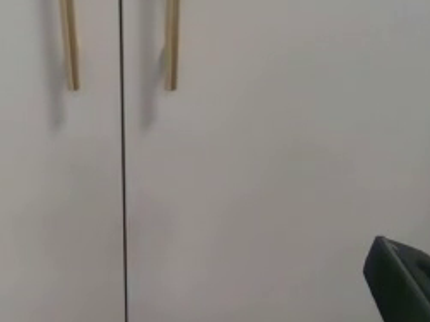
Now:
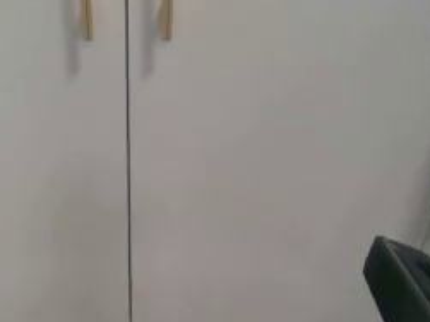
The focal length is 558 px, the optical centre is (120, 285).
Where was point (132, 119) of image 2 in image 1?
[130, 176]
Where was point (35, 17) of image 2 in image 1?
[10, 60]
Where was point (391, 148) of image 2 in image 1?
out of view
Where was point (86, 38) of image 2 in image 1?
[73, 87]
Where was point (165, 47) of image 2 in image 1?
[168, 95]
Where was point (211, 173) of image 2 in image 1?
[223, 237]
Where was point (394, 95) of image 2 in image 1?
out of view
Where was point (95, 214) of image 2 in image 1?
[86, 281]
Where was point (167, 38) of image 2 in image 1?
[171, 88]
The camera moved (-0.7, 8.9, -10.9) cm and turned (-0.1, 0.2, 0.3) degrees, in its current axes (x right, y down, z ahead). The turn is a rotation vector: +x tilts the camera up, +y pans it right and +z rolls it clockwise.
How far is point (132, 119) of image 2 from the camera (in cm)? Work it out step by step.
Same point in image 1: (130, 176)
Lens distortion: small
Without the rotation = (130, 176) rotated by (0.1, -0.2, -0.3) degrees = (127, 175)
Disparity in y = 175 - 119 = 56 px
Pixels from centre = 175 - 285 = -110 px
Depth = (focal length × move down - pixels from centre × move ahead) / disparity = (558 × 8.9 - (-110) × (-10.9)) / 56 = (4966.2 - 1199) / 56 = 3767.2 / 56 = 67.3 cm
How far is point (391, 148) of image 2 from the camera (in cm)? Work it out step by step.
Same point in image 1: out of view, so can't triangulate
Depth ≈ 68.0 cm
